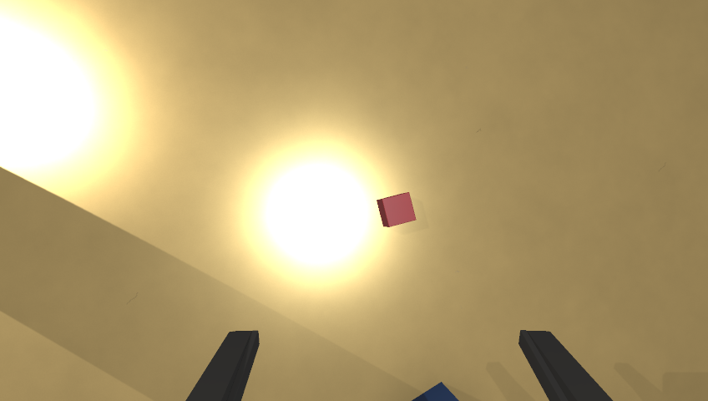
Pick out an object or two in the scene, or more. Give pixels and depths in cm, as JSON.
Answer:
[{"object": "cube", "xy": [396, 210], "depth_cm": 36.7}]

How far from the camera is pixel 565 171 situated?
1.362ft

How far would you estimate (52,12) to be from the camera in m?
0.356

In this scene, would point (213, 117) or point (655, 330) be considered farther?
point (655, 330)

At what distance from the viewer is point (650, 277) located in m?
0.424

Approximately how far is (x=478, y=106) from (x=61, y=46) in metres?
0.341

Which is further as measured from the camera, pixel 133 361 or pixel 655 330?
pixel 655 330

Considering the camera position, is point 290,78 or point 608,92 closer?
point 290,78

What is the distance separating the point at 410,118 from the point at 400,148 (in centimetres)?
2.8

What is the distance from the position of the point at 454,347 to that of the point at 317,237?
0.151 metres

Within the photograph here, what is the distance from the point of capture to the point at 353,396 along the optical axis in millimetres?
381

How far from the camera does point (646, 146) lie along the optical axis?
42.8cm

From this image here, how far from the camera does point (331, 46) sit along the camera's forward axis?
387 millimetres

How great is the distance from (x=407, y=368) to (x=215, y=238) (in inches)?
7.55

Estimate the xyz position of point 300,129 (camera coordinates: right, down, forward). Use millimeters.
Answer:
(-44, -59, 381)

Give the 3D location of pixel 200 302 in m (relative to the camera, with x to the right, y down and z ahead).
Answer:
(-0.121, 0.081, 0.365)

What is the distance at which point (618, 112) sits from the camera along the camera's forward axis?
1.394 feet

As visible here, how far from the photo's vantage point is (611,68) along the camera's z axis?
42.5 cm
